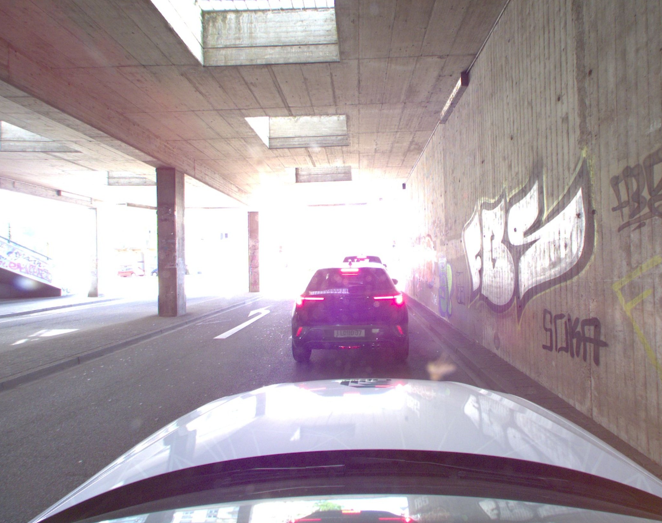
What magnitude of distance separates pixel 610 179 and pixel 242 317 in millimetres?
8397

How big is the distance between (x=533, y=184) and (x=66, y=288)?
21.1 meters

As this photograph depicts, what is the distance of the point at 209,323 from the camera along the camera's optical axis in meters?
8.34

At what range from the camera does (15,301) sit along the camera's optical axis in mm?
15181

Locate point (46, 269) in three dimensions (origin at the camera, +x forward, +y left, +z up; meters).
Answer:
(16.29, 13.38, -0.36)

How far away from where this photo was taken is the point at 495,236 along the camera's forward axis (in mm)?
4439

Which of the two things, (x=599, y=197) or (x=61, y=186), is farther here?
(x=61, y=186)

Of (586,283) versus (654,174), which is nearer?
(654,174)

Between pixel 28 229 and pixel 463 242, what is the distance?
21.3 meters

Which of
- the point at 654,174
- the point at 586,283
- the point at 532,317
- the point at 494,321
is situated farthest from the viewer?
the point at 494,321

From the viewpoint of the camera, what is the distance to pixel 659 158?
1893 mm

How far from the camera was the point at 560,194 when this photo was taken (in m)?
2.92

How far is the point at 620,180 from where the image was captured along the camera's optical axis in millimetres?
2205

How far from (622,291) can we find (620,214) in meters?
0.59

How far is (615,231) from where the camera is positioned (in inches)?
89.2

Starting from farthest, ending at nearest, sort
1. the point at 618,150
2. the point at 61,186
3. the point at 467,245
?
1. the point at 61,186
2. the point at 467,245
3. the point at 618,150

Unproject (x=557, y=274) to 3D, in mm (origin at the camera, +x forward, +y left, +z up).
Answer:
(3019, -2373, -134)

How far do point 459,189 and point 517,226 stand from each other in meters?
2.48

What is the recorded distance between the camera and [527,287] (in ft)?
11.7

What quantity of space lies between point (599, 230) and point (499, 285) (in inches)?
79.4

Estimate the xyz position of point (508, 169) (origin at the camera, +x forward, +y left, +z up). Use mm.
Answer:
(3997, -2434, 1240)

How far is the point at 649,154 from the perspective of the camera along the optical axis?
6.40 feet

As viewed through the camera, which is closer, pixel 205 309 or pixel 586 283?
pixel 586 283
